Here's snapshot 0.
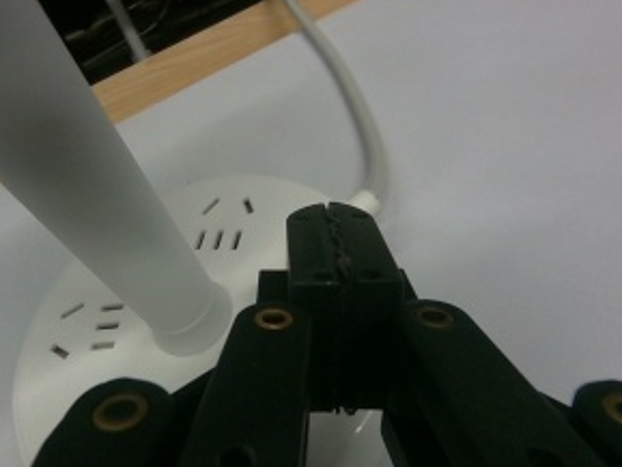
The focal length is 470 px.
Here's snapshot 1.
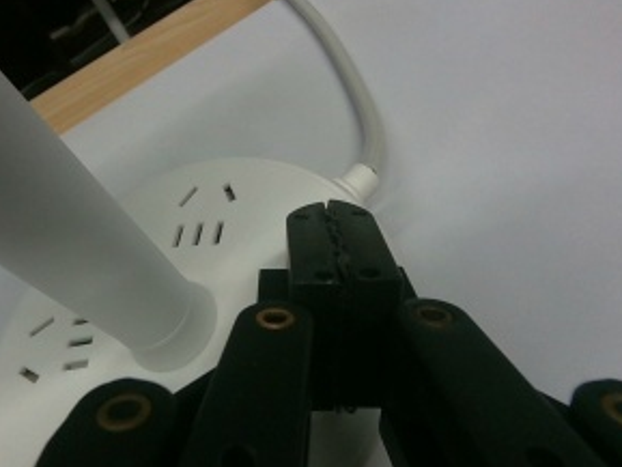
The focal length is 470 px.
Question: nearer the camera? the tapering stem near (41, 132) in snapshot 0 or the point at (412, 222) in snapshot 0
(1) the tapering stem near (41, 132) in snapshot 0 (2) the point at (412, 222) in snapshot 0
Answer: (1)

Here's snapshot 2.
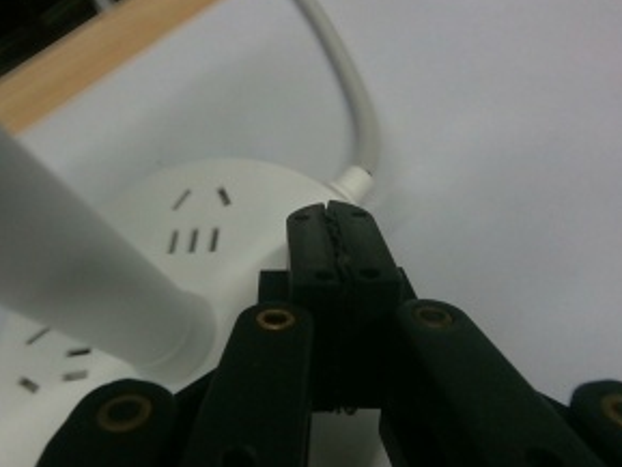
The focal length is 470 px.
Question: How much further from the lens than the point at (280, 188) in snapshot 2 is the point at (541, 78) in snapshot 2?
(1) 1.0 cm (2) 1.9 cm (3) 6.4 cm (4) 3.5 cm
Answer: (4)

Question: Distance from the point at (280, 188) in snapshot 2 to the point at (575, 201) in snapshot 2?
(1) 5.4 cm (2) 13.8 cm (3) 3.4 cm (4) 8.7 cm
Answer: (4)

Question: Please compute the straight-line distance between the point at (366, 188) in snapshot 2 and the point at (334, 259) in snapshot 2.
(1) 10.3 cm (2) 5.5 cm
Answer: (2)

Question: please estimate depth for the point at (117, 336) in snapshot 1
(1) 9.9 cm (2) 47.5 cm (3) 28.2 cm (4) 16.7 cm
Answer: (1)

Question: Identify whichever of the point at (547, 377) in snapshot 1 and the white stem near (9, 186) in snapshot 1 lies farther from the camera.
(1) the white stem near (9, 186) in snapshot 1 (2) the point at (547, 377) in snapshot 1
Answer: (2)

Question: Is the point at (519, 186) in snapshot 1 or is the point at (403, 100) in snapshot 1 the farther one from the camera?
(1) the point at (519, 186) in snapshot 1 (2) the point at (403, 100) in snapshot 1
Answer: (2)

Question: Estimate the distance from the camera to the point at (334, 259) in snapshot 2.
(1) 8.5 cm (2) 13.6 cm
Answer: (1)

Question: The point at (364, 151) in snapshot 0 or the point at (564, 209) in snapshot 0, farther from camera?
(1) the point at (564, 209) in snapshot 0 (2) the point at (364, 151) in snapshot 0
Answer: (2)

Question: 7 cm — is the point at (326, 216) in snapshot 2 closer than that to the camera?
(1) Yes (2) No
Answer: (2)

